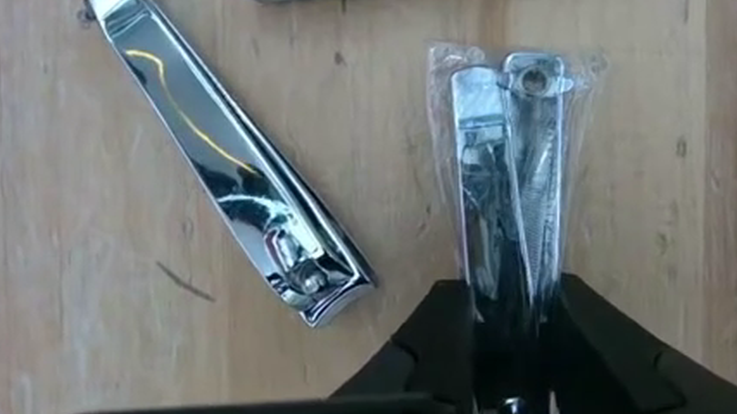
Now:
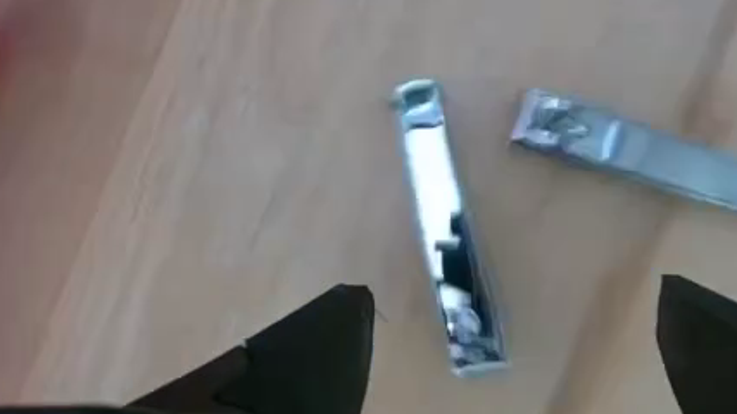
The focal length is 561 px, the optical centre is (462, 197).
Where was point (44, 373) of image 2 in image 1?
out of view
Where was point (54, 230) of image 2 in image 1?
out of view
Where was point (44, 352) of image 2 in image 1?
out of view
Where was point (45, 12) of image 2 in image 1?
out of view
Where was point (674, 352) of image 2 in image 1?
on the gripper
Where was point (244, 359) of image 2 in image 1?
on the gripper
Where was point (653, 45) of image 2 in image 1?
out of view
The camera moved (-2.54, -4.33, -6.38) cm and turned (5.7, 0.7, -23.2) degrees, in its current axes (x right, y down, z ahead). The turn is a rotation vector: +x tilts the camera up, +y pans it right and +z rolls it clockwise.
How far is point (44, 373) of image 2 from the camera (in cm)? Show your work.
In image 1: out of view, so can't triangulate
Estimated depth ≈ 17.3 cm
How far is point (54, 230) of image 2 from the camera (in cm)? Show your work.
In image 1: out of view, so can't triangulate
Estimated depth ≈ 17.2 cm
